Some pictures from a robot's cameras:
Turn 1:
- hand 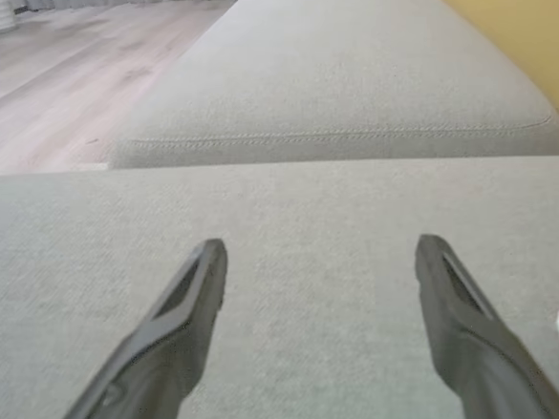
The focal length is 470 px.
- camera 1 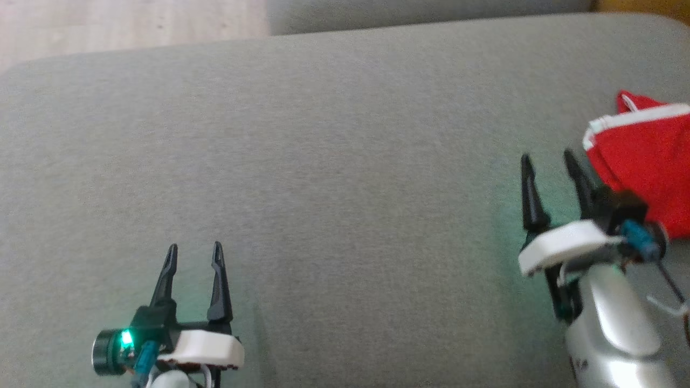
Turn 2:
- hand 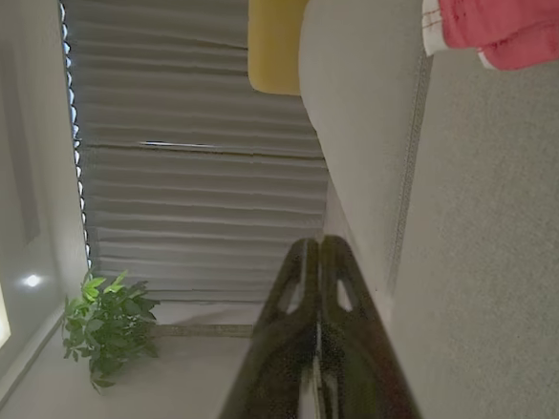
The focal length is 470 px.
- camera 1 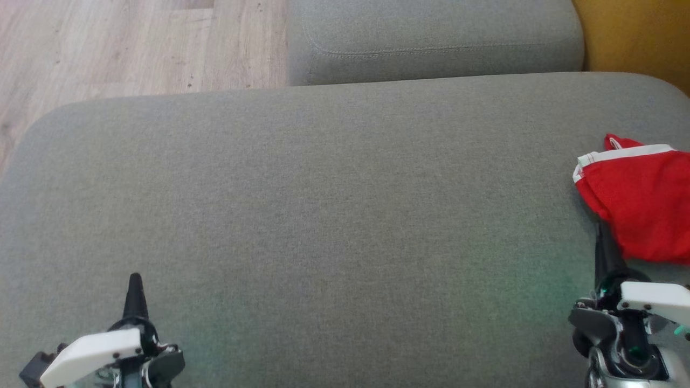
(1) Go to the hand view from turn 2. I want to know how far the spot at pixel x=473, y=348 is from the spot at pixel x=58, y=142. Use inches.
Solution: 157.3 in
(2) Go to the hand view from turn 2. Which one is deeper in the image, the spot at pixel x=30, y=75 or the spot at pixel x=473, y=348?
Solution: The spot at pixel x=30, y=75
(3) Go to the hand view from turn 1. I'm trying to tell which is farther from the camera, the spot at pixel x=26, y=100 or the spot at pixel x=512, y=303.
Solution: The spot at pixel x=26, y=100
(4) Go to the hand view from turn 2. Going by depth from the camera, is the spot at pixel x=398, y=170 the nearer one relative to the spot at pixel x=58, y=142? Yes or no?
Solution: Yes
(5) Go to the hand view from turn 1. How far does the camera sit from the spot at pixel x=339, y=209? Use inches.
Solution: 11.6 in
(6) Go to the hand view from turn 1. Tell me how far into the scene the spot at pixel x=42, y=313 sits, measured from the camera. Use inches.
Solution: 9.4 in
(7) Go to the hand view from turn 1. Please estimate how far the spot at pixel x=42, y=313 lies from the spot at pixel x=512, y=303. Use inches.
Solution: 9.0 in
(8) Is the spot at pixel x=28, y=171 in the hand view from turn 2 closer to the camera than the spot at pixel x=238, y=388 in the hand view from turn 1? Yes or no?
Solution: No
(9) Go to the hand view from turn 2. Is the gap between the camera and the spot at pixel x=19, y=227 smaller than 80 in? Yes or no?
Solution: No
